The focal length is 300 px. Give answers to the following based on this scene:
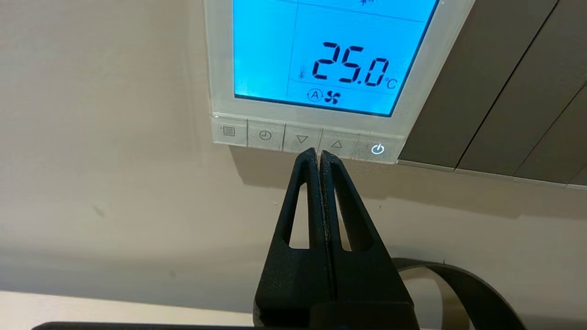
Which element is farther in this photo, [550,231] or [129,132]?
[550,231]

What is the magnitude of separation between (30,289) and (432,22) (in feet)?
1.282

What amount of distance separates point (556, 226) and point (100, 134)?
0.924 ft

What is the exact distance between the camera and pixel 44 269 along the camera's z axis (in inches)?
10.43

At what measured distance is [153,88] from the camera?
0.135 meters

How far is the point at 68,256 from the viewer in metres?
0.248

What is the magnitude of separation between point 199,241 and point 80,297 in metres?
0.118

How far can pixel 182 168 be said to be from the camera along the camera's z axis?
171mm

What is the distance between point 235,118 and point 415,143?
0.080 meters

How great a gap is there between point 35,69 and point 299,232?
6.56 inches

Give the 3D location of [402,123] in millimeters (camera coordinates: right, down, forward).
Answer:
(45, -19, 123)

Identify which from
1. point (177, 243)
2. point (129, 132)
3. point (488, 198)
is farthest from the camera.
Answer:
point (177, 243)

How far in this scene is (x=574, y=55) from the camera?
0.348 feet

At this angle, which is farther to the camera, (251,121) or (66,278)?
(66,278)

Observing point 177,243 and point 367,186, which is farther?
point 177,243

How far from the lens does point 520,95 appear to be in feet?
0.382

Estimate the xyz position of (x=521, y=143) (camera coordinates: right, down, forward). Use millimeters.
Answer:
(100, -12, 130)

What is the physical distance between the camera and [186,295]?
29.0 centimetres

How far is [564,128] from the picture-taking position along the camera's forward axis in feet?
0.407

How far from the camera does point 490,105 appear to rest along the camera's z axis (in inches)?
4.70

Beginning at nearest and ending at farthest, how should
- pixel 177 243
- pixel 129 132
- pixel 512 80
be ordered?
pixel 512 80, pixel 129 132, pixel 177 243

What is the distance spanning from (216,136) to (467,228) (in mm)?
174

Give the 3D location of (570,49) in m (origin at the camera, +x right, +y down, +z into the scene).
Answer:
(0.098, -0.043, 0.105)
